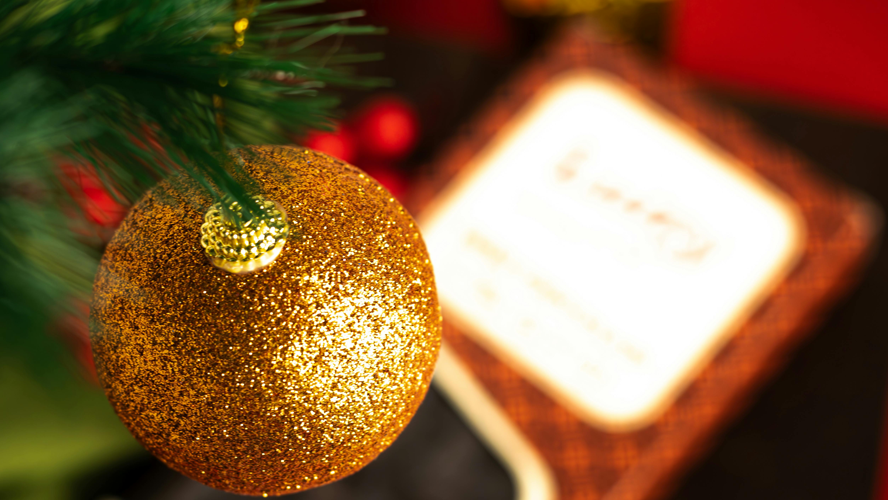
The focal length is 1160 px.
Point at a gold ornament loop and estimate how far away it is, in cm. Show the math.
Position in the image: (243, 237)
Endpoints: (200, 244), (287, 229)
Size in pixels = sqrt((287 - 200)^2 + (244 - 229)^2) = 88 px
Real size ≈ 1.5 cm
Distance from the camera = focal length * real size / size in pixels = 1160 * 1.5 / 88 = 19.8 cm
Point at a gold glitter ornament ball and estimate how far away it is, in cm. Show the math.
Position in the image: (269, 331)
Endpoints: (103, 385), (431, 273)
Size in pixels = sqrt((431 - 103)^2 + (385 - 273)^2) = 347 px
Real size ≈ 6.2 cm
Distance from the camera = focal length * real size / size in pixels = 1160 * 6.2 / 347 = 20.7 cm
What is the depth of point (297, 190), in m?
0.21
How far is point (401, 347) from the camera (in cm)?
21.1
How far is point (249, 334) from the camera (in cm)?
20.5
